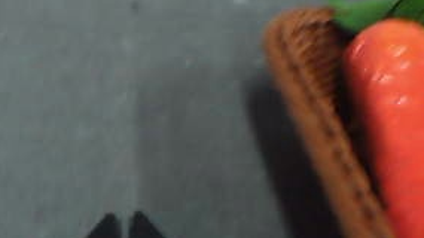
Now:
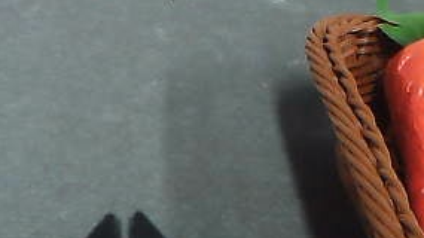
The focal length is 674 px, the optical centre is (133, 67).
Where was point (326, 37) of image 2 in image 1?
[281, 34]
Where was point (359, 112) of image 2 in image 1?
[318, 103]
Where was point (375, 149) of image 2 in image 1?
[335, 138]
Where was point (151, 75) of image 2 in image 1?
[120, 88]
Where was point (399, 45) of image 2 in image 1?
[352, 33]
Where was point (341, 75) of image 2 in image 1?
[297, 69]
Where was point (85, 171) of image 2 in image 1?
[61, 191]
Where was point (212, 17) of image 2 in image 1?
[177, 24]
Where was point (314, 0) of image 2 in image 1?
out of view
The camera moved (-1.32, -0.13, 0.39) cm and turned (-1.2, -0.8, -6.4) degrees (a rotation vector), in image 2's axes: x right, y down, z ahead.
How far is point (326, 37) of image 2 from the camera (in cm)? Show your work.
Same point in image 1: (281, 34)
Lens distortion: small
Without the rotation = (281, 34) rotated by (1.2, 0.8, 6.4) degrees = (295, 37)
Shift in x = 295 - 326 = -31 px
Pixels from centre = 295 - 133 = 162 px
Depth = (focal length × move right - pixels from centre × move ahead) / shift = (674 × (-1.32) - 162 × 0.39) / (-31) = (-889.68 - 63.18) / (-31) = -952.86 / (-31) = 30.7 cm
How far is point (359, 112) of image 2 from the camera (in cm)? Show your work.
Same point in image 1: (318, 103)
Lens distortion: small
Without the rotation = (318, 103) rotated by (1.2, 0.8, 6.4) degrees = (324, 110)
Shift in x = 324 - 359 = -35 px
Pixels from centre = 324 - 133 = 191 px
Depth = (focal length × move right - pixels from centre × move ahead) / shift = (674 × (-1.32) - 191 × 0.39) / (-35) = (-889.68 - 74.49) / (-35) = -964.17 / (-35) = 27.5 cm
